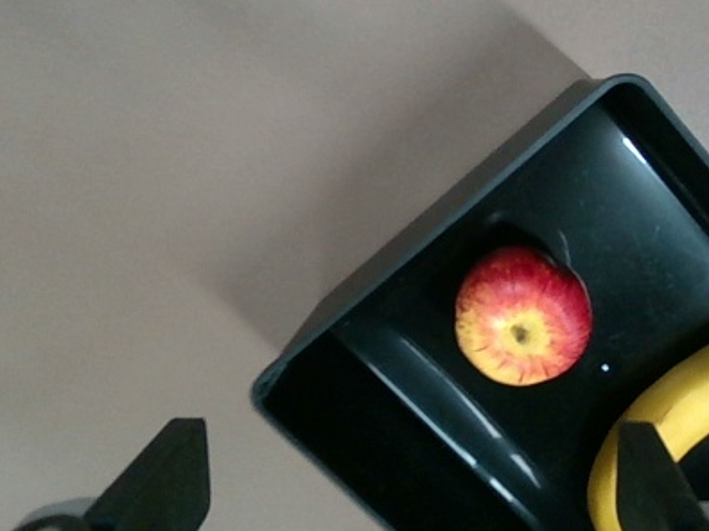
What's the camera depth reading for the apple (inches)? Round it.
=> 14 inches
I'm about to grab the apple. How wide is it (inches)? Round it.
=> 3 inches
